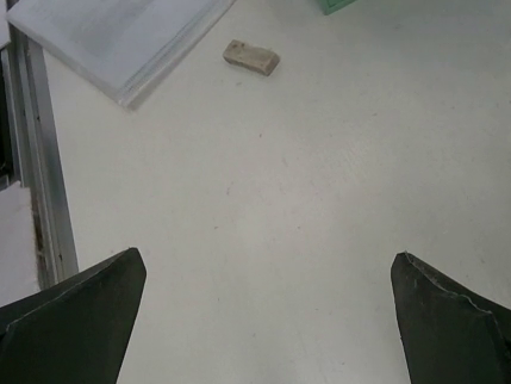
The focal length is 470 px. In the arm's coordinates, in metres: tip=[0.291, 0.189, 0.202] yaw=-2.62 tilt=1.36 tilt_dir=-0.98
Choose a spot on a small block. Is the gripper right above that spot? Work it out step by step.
Small block: pixel (255, 59)
Spot straight below the gripper: (362, 357)
Offset right in the image ≈ -0.080 m
Offset up in the image ≈ 0.266 m
Image right, in the arm's axes = (cos(yaw), sin(yaw)) = (cos(-2.62), sin(-2.62)) = (-0.867, -0.498)
Image up, in the arm's axes = (-sin(yaw), cos(yaw)) = (0.498, -0.867)
Move = offset right × image right + offset up × image up = -0.080 × (-0.867, -0.498) + 0.266 × (0.498, -0.867) = (0.202, -0.191) m
Target = tip + move = (0.291, 0.189) + (0.202, -0.191) = (0.493, -0.002) m
Length of the move = √(0.202² + (-0.191)²) = 0.278 m
Lined up (within 0.02 m)? 0.278 ≥ 0.02, so no
